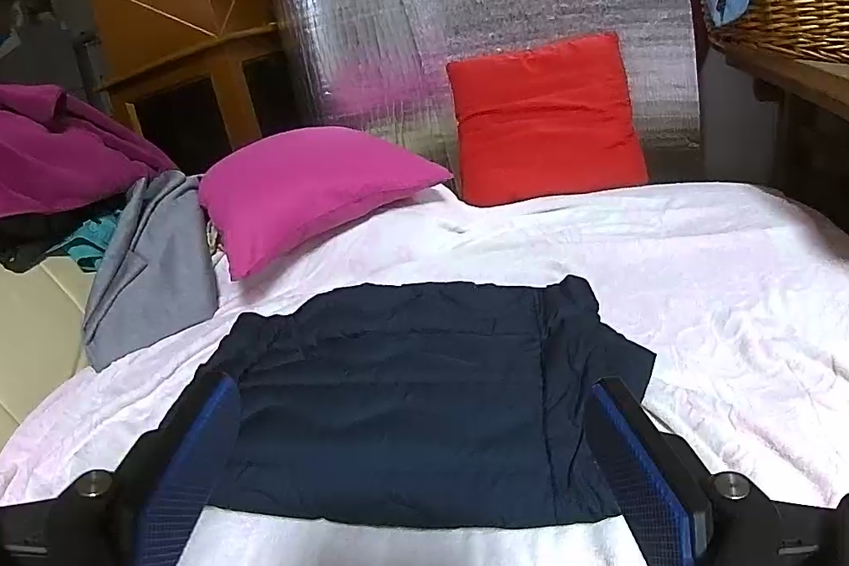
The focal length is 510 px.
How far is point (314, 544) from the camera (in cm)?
38.7
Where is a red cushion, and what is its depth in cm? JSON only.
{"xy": [545, 119], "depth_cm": 104.1}
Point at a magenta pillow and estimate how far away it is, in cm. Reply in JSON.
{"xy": [307, 192], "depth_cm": 80.9}
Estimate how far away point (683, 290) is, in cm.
59.4
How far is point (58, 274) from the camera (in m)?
0.773
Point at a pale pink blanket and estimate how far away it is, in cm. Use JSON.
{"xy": [774, 317], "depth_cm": 48.9}
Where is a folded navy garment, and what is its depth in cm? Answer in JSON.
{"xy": [416, 400], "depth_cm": 45.1}
